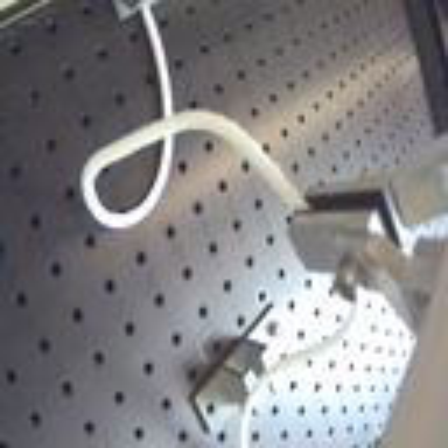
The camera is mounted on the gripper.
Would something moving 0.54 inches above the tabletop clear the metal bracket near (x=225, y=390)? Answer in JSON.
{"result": false}

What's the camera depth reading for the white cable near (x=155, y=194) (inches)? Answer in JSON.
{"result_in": 8.9}

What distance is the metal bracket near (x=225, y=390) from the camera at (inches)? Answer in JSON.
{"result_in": 10.3}

